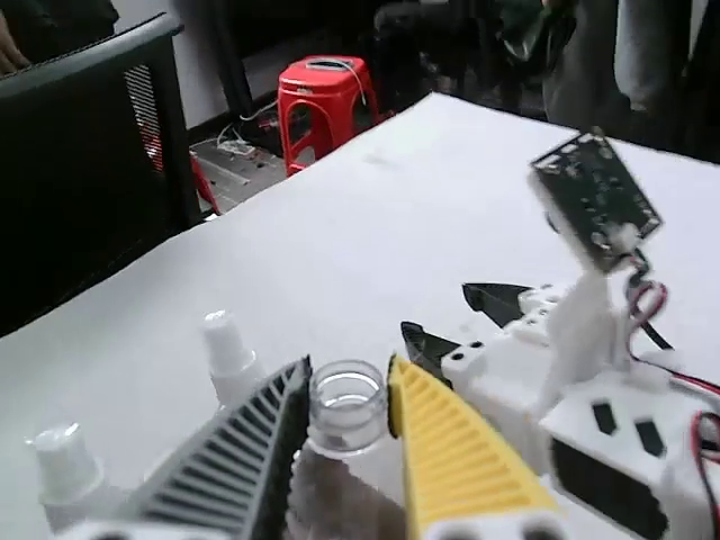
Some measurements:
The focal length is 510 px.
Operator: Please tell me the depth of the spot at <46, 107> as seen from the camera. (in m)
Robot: 0.455 m
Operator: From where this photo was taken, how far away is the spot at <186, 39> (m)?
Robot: 1.944 m
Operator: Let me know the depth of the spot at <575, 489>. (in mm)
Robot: 159 mm
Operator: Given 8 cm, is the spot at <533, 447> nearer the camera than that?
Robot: no
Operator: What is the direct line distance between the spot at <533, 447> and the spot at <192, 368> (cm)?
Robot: 29.0 cm
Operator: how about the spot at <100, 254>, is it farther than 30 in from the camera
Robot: no
